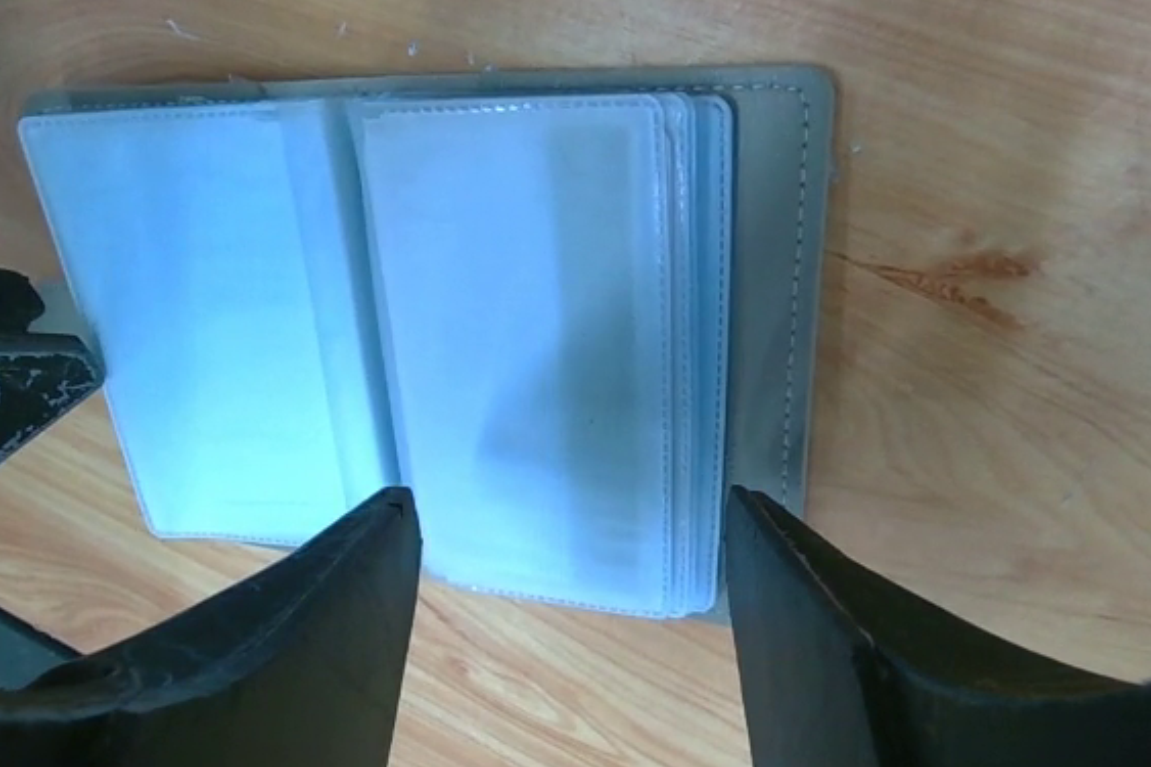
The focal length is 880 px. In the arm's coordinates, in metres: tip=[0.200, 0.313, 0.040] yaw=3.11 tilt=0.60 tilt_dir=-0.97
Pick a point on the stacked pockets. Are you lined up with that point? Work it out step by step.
Stacked pockets: at (530, 334)
Where the gripper would land, going straight down: (567, 480)
Gap right in the picture ≈ -0.006 m
Gap up in the picture ≈ 0.028 m
Picture right, in the arm's axes = (cos(yaw), sin(yaw)) = (cos(3.11), sin(3.11)) = (-1.000, 0.032)
Picture up, in the arm's axes = (-sin(yaw), cos(yaw)) = (-0.032, -1.000)
Move = gap right * picture right + gap up * picture up = -0.006 * (-1.000, 0.032) + 0.028 * (-0.032, -1.000) = (0.005, -0.028) m
Goal = tip + move = (0.200, 0.313) + (0.005, -0.028) = (0.205, 0.285) m
Distance to move = sqrt(0.005^2 + (-0.028)^2) = 0.028 m
Lined up (within 0.02 m)? 0.028 >= 0.02, so no
